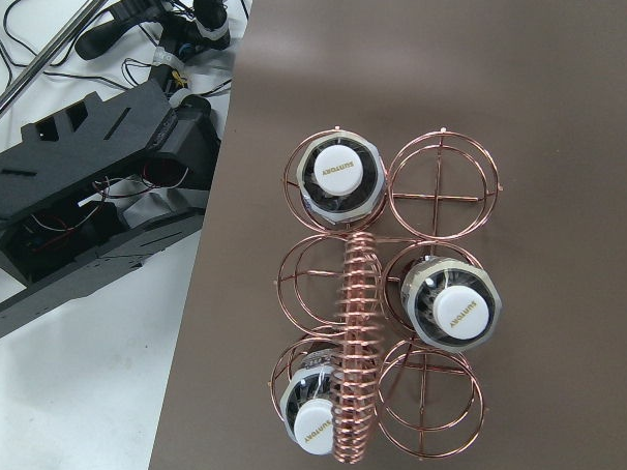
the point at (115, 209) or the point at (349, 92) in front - the point at (349, 92)
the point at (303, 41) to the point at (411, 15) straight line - 11.6 cm
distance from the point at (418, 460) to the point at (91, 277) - 43.1 cm
